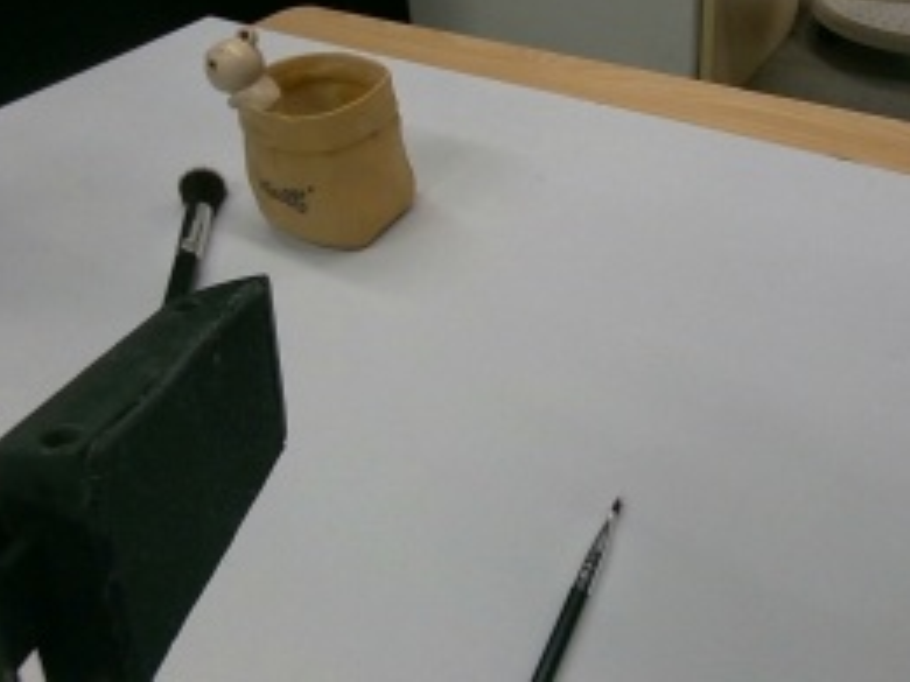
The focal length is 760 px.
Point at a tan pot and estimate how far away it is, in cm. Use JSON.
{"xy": [323, 145], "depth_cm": 35.0}
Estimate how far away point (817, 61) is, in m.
1.900
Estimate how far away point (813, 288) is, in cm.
33.9
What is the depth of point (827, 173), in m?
0.411
